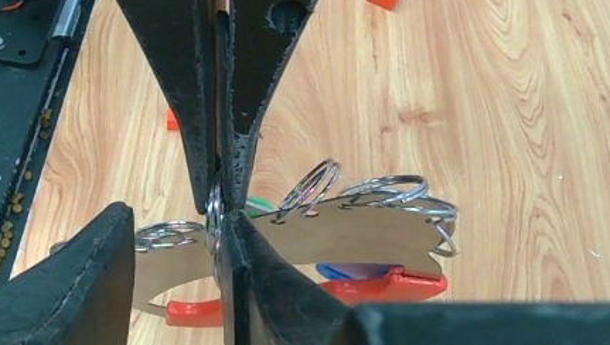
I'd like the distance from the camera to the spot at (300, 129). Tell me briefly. About 48.7 cm from the camera.
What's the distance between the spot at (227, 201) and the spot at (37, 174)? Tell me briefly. Somewhere around 30.8 cm.
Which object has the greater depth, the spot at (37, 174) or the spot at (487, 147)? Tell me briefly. The spot at (487, 147) is more distant.
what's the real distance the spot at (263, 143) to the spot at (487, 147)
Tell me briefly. I'd say 18.1 cm.
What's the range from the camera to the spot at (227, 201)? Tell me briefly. Its depth is about 16.7 cm.
